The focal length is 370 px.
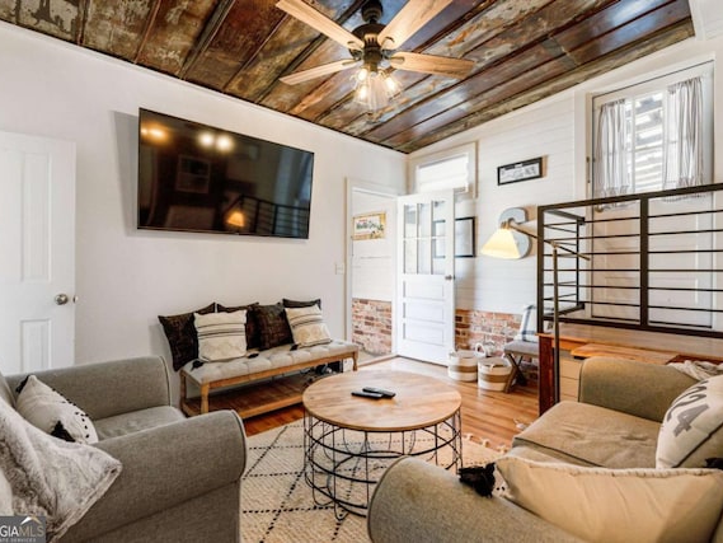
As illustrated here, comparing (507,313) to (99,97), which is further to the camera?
(507,313)

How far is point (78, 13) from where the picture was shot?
7.45ft

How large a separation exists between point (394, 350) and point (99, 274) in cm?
323

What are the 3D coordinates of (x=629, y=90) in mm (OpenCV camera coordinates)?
(2321, -1560, 3118)

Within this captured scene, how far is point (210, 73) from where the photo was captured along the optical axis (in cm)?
287

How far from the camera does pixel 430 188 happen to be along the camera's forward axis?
15.2ft

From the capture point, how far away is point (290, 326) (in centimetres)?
335

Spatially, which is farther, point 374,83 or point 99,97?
point 99,97

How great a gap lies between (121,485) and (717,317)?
147 inches

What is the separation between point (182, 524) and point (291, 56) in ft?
9.11

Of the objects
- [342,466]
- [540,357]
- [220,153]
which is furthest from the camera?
[220,153]

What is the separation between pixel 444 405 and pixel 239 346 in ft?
5.72

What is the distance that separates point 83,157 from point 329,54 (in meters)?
1.86

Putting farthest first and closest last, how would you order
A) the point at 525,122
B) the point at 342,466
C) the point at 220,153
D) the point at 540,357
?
the point at 525,122 → the point at 220,153 → the point at 540,357 → the point at 342,466

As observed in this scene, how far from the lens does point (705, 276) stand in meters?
2.73

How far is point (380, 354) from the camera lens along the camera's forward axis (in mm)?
4963

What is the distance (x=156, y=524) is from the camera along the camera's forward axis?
114 cm

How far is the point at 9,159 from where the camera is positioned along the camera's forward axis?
2.21 meters

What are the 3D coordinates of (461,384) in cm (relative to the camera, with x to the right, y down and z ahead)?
(99, 111, 360)

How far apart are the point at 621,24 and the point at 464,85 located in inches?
45.4

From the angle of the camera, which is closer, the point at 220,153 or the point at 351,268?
the point at 220,153

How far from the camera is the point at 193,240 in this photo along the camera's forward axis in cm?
311

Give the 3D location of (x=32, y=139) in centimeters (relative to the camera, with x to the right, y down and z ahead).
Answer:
(-198, -80, 228)
